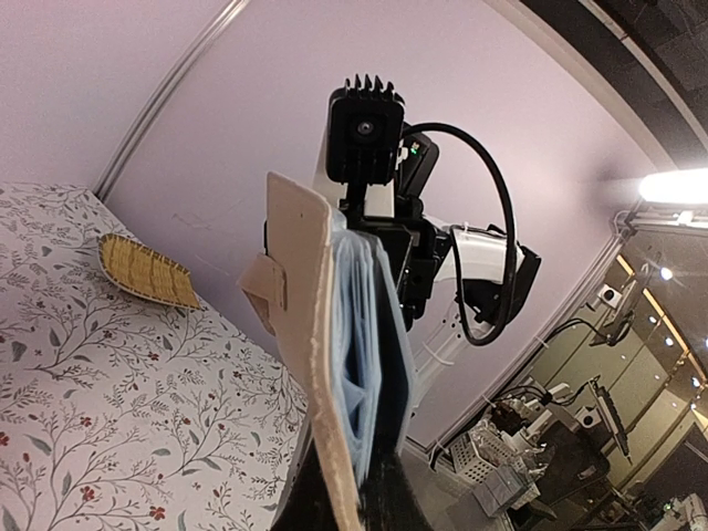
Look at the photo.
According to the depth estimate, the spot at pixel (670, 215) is 21 in from the camera.
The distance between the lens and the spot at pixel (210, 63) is 29 in.
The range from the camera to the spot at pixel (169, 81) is 29 in.
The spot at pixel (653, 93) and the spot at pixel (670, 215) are 67 in apart.
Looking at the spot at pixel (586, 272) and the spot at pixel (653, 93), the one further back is the spot at pixel (653, 93).
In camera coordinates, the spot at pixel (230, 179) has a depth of 31 in.
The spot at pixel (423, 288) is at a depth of 9 in.
